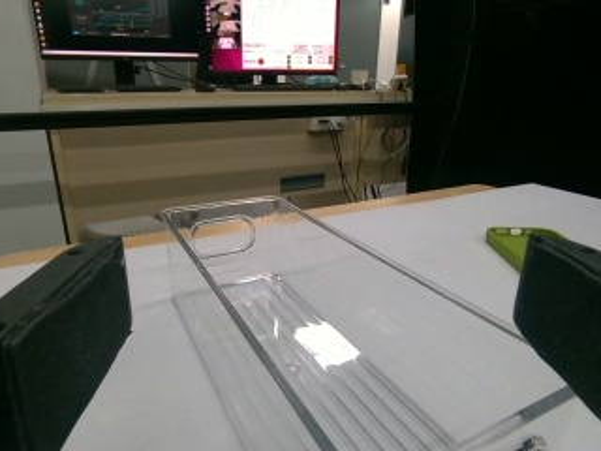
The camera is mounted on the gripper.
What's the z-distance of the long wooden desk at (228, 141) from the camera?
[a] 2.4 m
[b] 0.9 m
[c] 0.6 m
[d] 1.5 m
[d] 1.5 m
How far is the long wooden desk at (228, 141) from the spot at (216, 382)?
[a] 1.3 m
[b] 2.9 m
[a] 1.3 m
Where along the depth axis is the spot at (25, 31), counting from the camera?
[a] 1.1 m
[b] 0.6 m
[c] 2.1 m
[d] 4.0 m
[a] 1.1 m
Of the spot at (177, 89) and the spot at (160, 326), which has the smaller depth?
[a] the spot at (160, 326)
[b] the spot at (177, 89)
[a] the spot at (160, 326)
